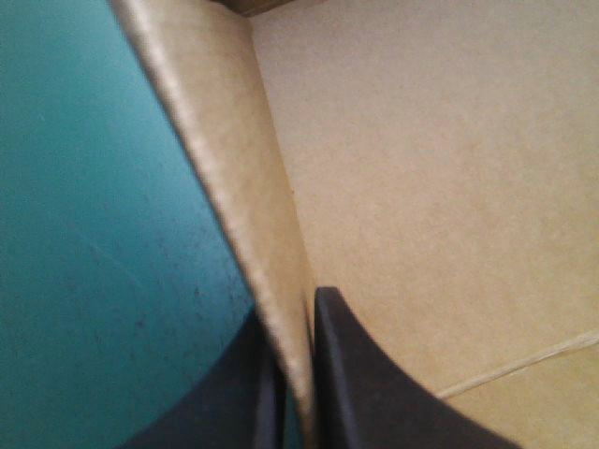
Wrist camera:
Q1. From where the camera stands, is the surface at [245, 334] or the surface at [245, 410] closer? Reply in plain English.
A1. The surface at [245, 410] sits closer.

Q2. Not the pixel distance, the real one: how far is the surface at [271, 386] from the surface at [364, 356]? A rough figure will do. Reply in plain English.
A2. It's about 2 centimetres.

Q3. Checking: how far is the surface at [364, 356] from my camera right now? A rough figure will do. Reply in plain English.
A3. Approximately 8 centimetres.

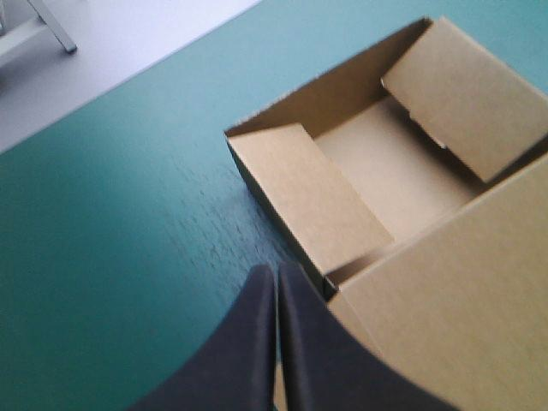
Q4. From where the camera stands, is the surface at [168, 90] or the surface at [20, 80] closer? Reply in plain English.
A4. The surface at [168, 90] sits closer.

Q5. Not the pixel distance, the real one: how far is the surface at [161, 316] from the surface at [159, 366]? A rough figure will do. Reply in plain English.
A5. It's about 5 centimetres.

Q6. Checking: how far is the surface at [80, 173] from my camera right now? A rough figure will do. Reply in plain English.
A6. Approximately 57 centimetres.

